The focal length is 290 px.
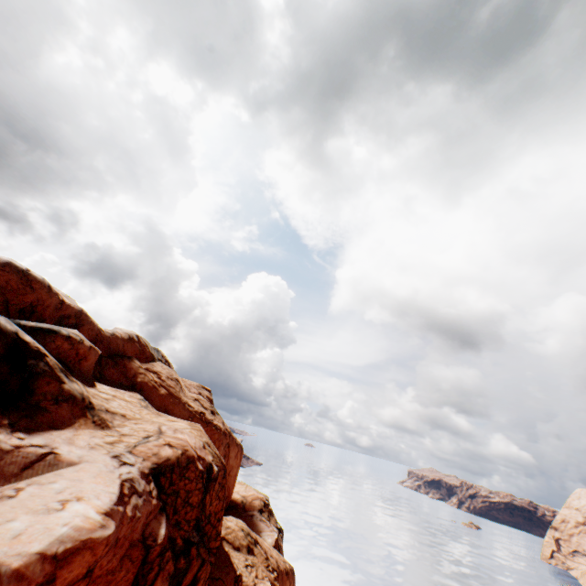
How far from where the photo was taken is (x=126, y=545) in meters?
11.9

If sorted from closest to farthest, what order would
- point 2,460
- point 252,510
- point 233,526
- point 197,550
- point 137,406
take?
1. point 2,460
2. point 197,550
3. point 137,406
4. point 233,526
5. point 252,510

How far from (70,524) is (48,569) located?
1276 mm

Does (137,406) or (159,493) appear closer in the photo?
(159,493)

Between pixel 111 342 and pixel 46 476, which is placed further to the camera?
pixel 111 342

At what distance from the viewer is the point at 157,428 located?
1934cm

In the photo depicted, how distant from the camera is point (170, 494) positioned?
50.2 feet

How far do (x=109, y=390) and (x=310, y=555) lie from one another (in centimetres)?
7017

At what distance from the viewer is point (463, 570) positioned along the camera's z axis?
78938mm

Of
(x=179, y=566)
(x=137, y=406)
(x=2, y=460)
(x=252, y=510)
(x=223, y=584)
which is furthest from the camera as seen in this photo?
(x=252, y=510)

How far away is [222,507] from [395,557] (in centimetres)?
8522

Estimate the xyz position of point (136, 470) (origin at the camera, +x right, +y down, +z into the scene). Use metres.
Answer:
(-7.80, 8.85, 14.64)

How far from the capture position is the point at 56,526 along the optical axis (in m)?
10.0

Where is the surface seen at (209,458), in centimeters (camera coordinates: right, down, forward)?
(-562, 1109, 1966)

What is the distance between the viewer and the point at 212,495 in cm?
1878

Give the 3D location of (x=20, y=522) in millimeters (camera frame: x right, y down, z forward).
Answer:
(-9319, 7846, 10023)

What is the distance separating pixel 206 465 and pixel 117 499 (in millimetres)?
6921

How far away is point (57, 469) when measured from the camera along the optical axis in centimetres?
1299

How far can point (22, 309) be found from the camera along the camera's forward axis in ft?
67.0

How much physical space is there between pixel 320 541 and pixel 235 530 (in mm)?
69072

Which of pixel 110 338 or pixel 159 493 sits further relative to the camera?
pixel 110 338

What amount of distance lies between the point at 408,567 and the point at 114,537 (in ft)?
303

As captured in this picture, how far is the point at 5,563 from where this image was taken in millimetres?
8680
